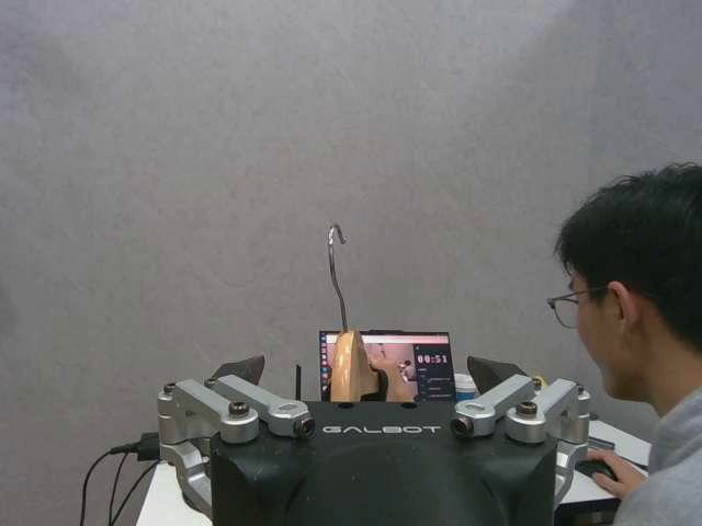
> Judging by depth only, is pixel (516, 296) nearer to the viewer than pixel (285, 321)?
A: Yes
B: No
B
> I'm trying to figure out if pixel (419, 150) or pixel (54, 363) is closer to the camera. Which?
A: pixel (54, 363)
B: pixel (419, 150)
A
> So how far away from us is pixel (133, 413) in this picture?
A: 106.8cm
B: 208.4cm
A
